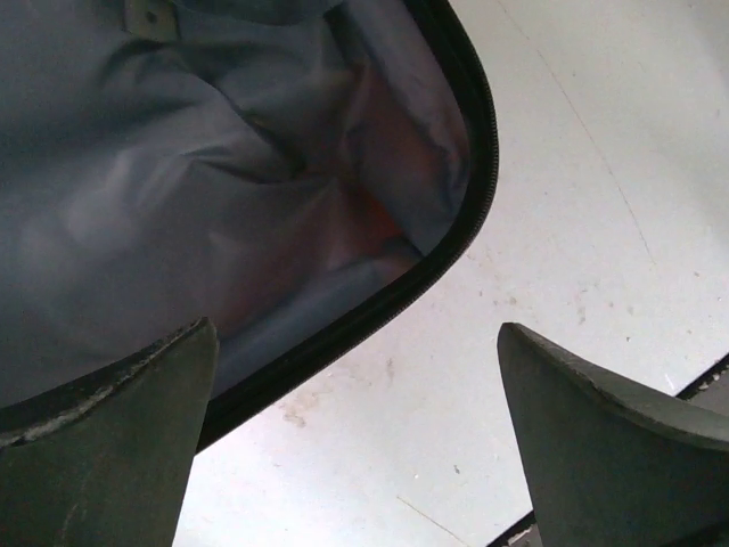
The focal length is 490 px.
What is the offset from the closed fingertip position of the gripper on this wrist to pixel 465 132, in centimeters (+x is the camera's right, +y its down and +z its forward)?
(5.0, -8.2, 7.5)

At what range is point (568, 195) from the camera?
1.167 feet

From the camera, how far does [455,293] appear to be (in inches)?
13.36

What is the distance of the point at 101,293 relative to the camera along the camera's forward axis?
10.36 inches

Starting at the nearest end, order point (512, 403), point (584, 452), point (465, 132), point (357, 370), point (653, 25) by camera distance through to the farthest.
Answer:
1. point (584, 452)
2. point (512, 403)
3. point (465, 132)
4. point (357, 370)
5. point (653, 25)

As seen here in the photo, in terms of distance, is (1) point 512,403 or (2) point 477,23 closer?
(1) point 512,403

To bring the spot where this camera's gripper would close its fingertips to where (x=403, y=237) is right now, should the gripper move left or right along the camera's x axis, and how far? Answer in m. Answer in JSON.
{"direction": "right", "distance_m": 0.023}

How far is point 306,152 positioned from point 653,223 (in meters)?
0.268

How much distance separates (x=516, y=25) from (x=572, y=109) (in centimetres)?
7.2

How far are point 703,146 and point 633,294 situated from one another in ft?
0.425

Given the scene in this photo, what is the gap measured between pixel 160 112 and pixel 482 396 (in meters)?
0.274

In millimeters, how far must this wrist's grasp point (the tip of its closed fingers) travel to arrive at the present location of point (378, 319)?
58

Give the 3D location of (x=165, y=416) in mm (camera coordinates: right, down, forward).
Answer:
(-45, 33, 111)

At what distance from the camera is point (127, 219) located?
0.855 ft

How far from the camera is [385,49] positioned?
0.233m

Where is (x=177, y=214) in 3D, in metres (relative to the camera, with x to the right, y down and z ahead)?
(-0.102, -0.032, 0.265)

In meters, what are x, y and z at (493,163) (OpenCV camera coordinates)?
(0.058, -0.049, 0.218)

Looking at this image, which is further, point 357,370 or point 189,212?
point 357,370

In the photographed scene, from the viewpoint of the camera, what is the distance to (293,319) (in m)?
0.220

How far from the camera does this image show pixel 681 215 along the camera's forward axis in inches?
14.85

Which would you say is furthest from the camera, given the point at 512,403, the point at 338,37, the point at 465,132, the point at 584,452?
the point at 338,37

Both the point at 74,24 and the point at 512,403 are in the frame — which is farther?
the point at 74,24

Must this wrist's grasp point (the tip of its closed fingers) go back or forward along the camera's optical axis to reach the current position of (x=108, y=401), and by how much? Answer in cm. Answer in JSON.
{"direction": "back", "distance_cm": 6.3}

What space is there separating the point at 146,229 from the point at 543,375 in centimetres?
22.4

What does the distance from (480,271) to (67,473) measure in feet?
0.979

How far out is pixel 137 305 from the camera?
26.8cm

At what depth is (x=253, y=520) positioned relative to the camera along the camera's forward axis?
12.38 inches
